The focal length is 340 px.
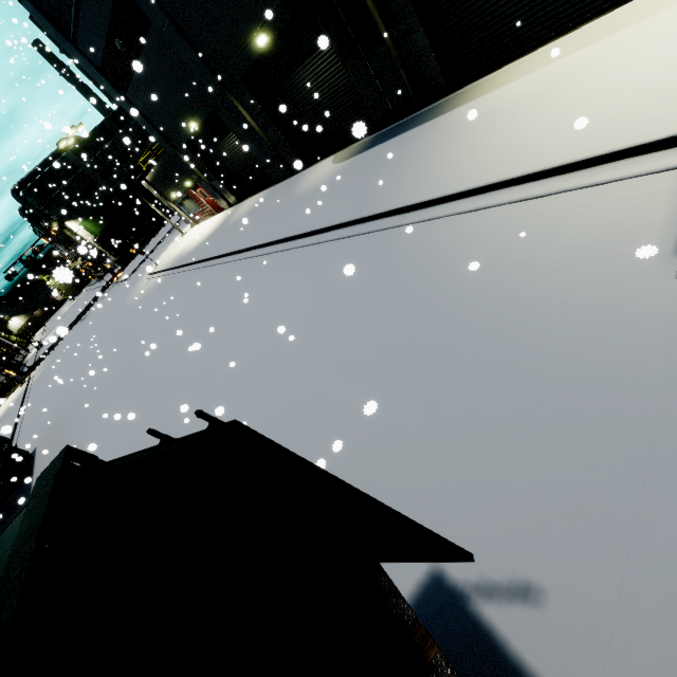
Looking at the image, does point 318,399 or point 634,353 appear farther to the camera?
point 318,399

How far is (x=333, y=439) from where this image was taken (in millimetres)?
5500

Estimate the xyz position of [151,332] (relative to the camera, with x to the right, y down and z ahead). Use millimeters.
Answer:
(-9661, -301, 17516)

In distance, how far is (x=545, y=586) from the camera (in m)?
2.98

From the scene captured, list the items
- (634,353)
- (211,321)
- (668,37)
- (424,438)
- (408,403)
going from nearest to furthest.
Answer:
(634,353) → (424,438) → (408,403) → (668,37) → (211,321)

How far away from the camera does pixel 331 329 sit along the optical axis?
7.43 metres

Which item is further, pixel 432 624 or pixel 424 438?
pixel 424 438

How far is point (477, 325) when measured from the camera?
509 centimetres

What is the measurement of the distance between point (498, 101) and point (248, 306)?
354 inches

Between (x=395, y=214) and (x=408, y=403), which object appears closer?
(x=408, y=403)

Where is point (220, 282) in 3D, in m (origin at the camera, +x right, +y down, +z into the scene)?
(-5.25, -2.47, 15.07)

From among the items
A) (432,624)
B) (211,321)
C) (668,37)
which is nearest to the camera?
(432,624)

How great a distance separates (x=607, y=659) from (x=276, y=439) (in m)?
5.02

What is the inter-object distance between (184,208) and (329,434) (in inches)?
1146

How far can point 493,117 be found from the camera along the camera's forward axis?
26.3ft

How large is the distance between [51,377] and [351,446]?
3753cm

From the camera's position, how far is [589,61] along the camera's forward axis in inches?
273

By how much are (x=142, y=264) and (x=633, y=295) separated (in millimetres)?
46067

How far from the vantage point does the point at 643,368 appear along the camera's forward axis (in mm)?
3475

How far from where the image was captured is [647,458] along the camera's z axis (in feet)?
10.0

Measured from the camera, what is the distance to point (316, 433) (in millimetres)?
5828

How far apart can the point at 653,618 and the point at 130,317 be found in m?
27.6

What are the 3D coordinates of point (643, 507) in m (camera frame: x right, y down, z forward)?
(2.60, 1.44, 2.89)
